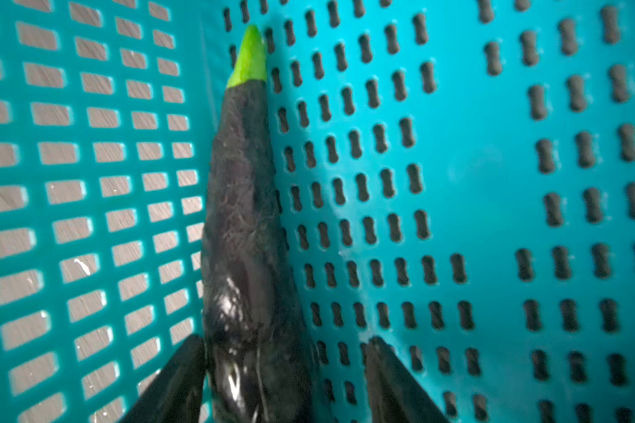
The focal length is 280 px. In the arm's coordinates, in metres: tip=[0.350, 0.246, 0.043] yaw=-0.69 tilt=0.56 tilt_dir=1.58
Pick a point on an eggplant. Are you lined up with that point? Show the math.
Eggplant: at (245, 217)
Going straight down, the gripper lands at: (299, 343)
Offset right in the image ≈ -0.020 m
Offset up in the image ≈ 0.041 m
Image right, in the arm's axes = (cos(yaw), sin(yaw)) = (cos(-0.69), sin(-0.69)) = (0.771, -0.637)
Image up, in the arm's axes = (-sin(yaw), cos(yaw)) = (0.637, 0.771)
Move = offset right · image right + offset up · image up = -0.020 · (0.771, -0.637) + 0.041 · (0.637, 0.771) = (0.011, 0.044) m
New position = tip + move = (0.350, 0.246) + (0.011, 0.044) = (0.361, 0.290) m
Distance to move = √(0.011² + 0.044²) = 0.045 m
Lined up (within 0.02 m)? 0.045 ≥ 0.02, so no
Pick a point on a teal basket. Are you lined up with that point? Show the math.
Teal basket: at (473, 151)
Going straight down, the gripper lands at: (299, 343)
Offset right in the image ≈ 0.054 m
Offset up in the image ≈ 0.062 m
Image right, in the arm's axes = (cos(yaw), sin(yaw)) = (cos(-0.69), sin(-0.69)) = (0.771, -0.637)
Image up, in the arm's axes = (-sin(yaw), cos(yaw)) = (0.637, 0.771)
Move = offset right · image right + offset up · image up = 0.054 · (0.771, -0.637) + 0.062 · (0.637, 0.771) = (0.081, 0.013) m
New position = tip + move = (0.350, 0.246) + (0.081, 0.013) = (0.431, 0.259) m
Distance to move = √(0.081² + 0.013²) = 0.082 m
Lined up (within 0.02 m)? 0.082 ≥ 0.02, so no
